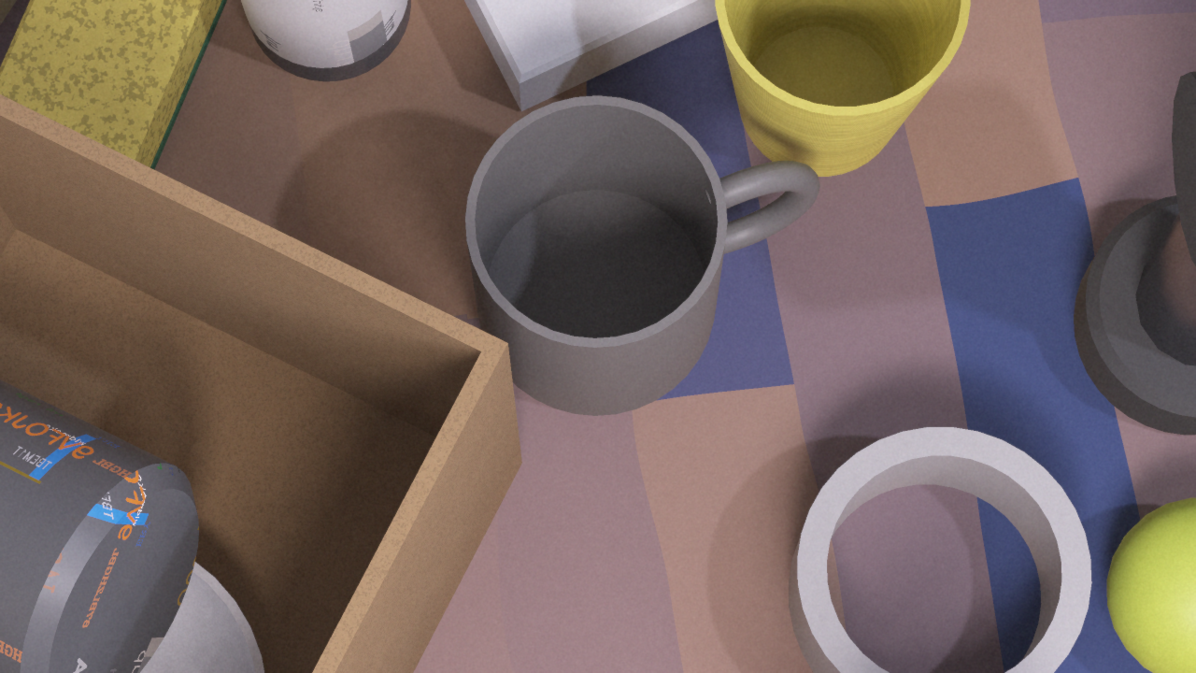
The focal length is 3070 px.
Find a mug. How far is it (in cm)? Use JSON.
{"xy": [610, 248], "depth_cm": 106.4}
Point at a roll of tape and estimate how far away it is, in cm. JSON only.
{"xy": [966, 472], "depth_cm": 102.0}
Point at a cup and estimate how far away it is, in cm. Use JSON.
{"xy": [834, 72], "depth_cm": 107.9}
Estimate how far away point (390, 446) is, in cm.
104.8
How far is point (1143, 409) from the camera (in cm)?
103.3
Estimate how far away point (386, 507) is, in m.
1.043
